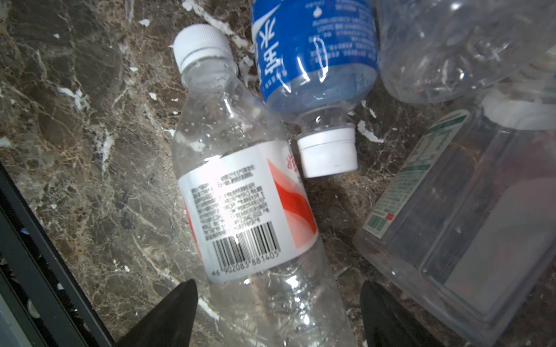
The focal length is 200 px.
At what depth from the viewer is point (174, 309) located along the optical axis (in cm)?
7.6

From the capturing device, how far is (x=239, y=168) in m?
0.09

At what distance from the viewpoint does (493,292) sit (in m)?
0.08

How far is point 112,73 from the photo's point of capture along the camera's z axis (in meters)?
0.16

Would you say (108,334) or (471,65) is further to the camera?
(108,334)

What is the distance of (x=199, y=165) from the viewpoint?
3.44 inches

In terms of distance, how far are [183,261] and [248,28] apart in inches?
6.75

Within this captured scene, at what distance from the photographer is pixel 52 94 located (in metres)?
0.16

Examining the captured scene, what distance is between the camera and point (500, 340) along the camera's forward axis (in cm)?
13.1

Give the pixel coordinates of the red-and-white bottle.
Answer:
[247, 204]

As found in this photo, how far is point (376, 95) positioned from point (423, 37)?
66 mm

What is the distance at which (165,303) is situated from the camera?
0.08 meters

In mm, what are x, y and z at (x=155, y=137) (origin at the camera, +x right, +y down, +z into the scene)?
(-95, -26, 155)

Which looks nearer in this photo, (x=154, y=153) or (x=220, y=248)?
(x=220, y=248)

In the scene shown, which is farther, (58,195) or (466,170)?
(58,195)

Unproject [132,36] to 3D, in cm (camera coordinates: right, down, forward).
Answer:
(-11.4, -10.1, 15.9)

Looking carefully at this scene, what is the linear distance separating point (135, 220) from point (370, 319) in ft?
0.55

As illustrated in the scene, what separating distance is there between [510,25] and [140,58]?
0.702 ft
